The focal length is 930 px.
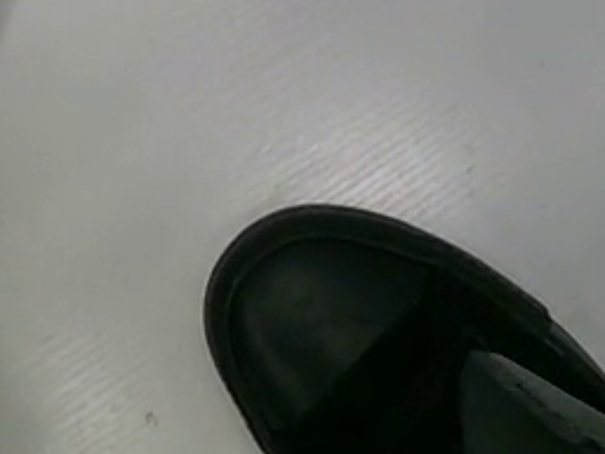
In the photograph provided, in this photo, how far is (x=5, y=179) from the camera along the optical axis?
12.42 inches

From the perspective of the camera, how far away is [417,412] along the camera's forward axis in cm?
25.8

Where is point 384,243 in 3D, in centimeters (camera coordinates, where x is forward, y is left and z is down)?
(27.6, -2.4, 0.5)

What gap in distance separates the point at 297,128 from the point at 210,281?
0.07m

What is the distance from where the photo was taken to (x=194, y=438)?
0.991 feet

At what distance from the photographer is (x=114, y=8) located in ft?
1.06

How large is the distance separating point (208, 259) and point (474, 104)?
4.03 inches

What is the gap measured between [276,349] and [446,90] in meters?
0.11

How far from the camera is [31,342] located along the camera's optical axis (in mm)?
308

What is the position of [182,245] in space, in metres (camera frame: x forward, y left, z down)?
(0.311, 0.041, 0.007)

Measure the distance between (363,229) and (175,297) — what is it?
0.07m

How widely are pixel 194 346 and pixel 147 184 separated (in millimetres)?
57

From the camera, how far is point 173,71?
12.59 inches

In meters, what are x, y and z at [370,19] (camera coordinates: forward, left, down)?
(0.321, -0.022, -0.070)

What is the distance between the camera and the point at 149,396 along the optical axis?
0.30 metres

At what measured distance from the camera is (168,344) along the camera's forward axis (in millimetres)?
307

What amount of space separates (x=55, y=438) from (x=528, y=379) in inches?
8.37

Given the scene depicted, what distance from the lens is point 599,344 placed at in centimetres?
30.5
